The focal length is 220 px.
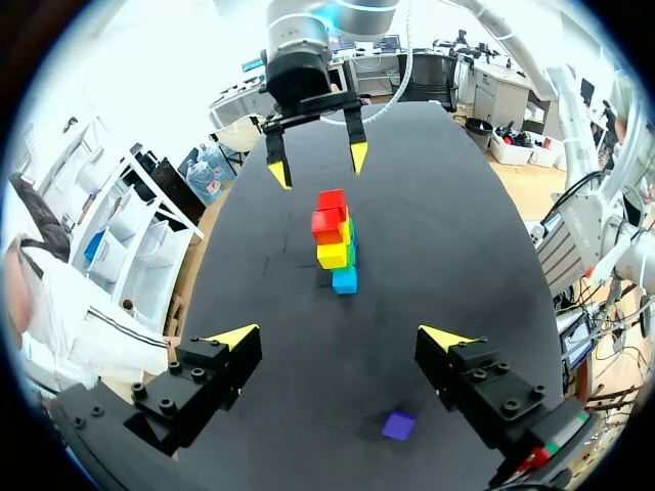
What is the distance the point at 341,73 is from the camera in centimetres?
176.7

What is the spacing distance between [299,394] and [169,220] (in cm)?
198.1

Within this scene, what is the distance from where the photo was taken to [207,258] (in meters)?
0.420

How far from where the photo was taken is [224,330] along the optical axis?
321mm

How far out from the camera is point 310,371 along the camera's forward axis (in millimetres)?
263

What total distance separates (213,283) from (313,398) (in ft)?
0.951

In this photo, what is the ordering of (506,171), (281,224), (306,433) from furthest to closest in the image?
1. (506,171)
2. (281,224)
3. (306,433)

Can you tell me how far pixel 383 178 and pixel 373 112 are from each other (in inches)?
14.75

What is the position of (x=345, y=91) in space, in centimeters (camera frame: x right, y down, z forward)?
(1.0, -20.3, 22.1)

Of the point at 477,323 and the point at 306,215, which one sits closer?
the point at 477,323

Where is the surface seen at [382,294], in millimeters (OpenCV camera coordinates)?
(65, 64, 302)

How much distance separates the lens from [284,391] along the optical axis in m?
0.252

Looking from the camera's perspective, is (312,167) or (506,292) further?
(312,167)

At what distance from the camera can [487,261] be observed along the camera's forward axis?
28.5 centimetres

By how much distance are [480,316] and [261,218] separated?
448 mm

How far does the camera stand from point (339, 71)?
1734mm

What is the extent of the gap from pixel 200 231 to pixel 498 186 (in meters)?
1.976

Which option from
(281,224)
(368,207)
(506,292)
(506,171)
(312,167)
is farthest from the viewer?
(506,171)

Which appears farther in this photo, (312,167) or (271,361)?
(312,167)

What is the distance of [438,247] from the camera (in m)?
0.320

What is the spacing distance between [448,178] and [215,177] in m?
2.136

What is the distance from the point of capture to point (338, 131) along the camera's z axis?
58.2cm

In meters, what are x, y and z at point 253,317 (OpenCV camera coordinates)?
(-0.139, 0.112, 0.325)
